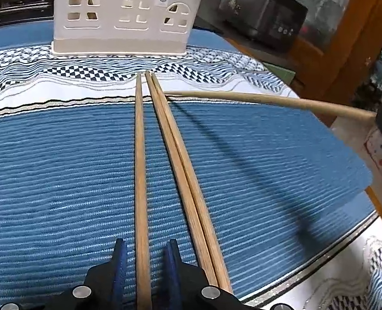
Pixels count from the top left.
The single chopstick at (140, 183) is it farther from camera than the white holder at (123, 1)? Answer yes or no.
no
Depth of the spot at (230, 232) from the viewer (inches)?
5.9 inches
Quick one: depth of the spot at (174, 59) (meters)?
0.322 meters
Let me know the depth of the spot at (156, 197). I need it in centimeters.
15.0 centimeters
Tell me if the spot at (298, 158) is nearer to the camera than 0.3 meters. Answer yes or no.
yes
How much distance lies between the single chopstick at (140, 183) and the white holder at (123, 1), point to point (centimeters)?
22.6 centimeters
